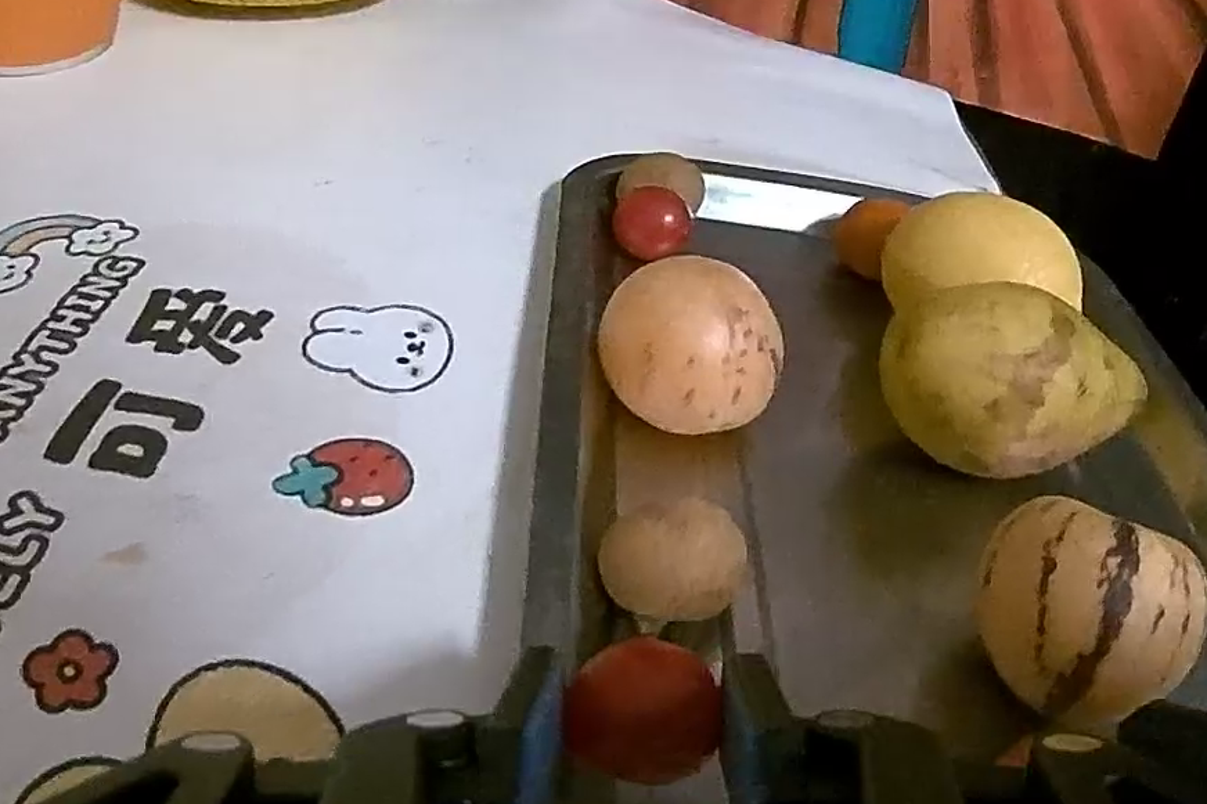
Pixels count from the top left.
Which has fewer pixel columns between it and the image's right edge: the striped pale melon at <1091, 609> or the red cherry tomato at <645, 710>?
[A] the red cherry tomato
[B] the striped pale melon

[B]

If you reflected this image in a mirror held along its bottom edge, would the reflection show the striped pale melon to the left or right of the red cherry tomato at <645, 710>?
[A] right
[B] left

[A]

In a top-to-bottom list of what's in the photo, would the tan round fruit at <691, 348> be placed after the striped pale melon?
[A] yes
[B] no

[B]

